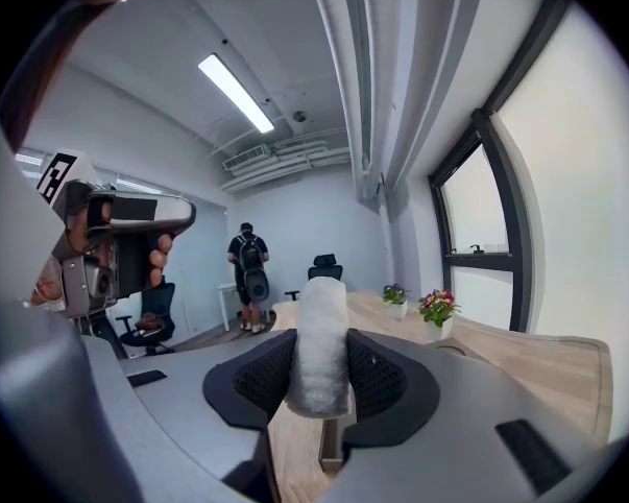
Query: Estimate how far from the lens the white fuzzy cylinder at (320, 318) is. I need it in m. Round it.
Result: Approximately 0.10 m
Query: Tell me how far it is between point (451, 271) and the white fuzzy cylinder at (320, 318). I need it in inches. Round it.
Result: Approximately 69 in
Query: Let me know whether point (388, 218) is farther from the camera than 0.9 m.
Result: Yes
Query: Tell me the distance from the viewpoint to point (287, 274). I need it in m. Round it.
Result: Approximately 2.98 m
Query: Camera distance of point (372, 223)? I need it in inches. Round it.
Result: Approximately 101 in
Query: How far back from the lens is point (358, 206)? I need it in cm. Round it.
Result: Approximately 265 cm
